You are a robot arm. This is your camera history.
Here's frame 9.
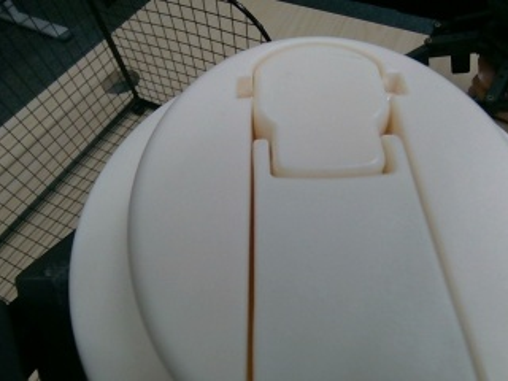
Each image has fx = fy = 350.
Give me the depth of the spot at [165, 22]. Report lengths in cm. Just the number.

53.8

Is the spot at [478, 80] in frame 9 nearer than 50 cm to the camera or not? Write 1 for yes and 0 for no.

1

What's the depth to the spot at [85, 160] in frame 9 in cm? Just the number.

40.0

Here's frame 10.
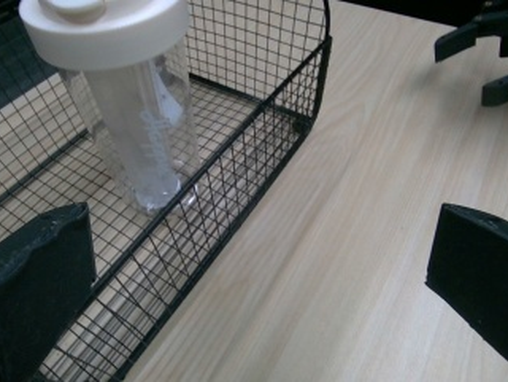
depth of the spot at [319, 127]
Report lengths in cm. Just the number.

37.3

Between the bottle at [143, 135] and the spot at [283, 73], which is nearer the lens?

bottle at [143, 135]

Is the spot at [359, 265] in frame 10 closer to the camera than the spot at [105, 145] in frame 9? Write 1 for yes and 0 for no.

1

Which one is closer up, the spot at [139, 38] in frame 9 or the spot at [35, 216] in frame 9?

spot at [35, 216] in frame 9

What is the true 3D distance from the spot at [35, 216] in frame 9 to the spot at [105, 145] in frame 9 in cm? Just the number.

10.5

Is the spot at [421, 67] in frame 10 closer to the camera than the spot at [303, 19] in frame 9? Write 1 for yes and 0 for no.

1

